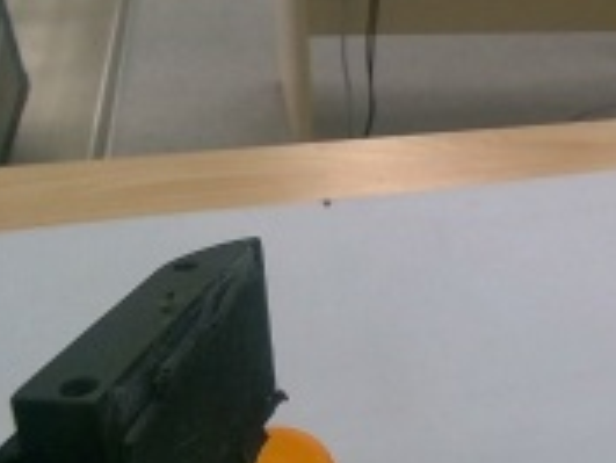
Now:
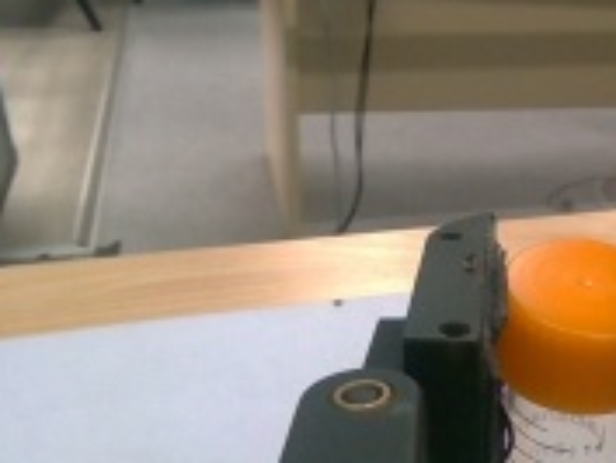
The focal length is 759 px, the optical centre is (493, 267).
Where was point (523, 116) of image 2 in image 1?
[541, 43]
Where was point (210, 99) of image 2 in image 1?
[222, 25]
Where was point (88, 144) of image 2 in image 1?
[101, 70]
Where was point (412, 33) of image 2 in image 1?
out of view
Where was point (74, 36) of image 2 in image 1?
out of view
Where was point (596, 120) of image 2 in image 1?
out of view
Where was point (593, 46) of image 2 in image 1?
out of view
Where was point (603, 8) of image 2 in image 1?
out of view
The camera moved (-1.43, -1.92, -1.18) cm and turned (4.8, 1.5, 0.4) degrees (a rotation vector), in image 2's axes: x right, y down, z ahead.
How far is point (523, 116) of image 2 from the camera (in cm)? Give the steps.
In image 1: (541, 43)
Lens distortion: small
With the camera's turn undone = (541, 43) rotated by (-4.8, -1.5, -0.4) degrees = (519, 111)
Disparity in y = 111 - 116 = -5 px, too small to triangulate
Estimated depth: about 259.4 cm
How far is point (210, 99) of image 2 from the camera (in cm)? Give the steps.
In image 1: (222, 25)
Lens distortion: small
With the camera's turn undone = (222, 25) rotated by (-4.8, -1.5, -0.4) degrees = (204, 93)
Disparity in x = 204 - 210 = -6 px, too small to triangulate
Estimated depth: about 252.1 cm
